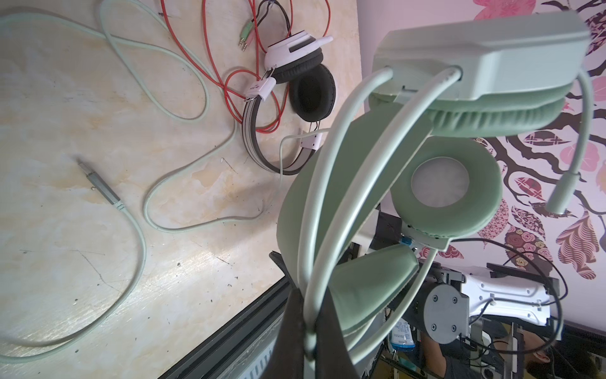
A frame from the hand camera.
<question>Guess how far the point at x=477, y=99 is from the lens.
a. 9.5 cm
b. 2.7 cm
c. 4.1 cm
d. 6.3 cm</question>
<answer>a. 9.5 cm</answer>
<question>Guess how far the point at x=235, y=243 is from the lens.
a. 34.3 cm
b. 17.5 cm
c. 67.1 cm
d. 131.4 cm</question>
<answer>a. 34.3 cm</answer>
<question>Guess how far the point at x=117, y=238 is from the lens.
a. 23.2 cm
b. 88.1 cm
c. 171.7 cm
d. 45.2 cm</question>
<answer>a. 23.2 cm</answer>
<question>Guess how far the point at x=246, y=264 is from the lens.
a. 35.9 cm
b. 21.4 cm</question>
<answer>a. 35.9 cm</answer>
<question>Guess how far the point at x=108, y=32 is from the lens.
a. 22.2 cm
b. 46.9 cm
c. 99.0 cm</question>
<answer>a. 22.2 cm</answer>
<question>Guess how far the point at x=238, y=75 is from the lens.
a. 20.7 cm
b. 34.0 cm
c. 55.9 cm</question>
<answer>b. 34.0 cm</answer>
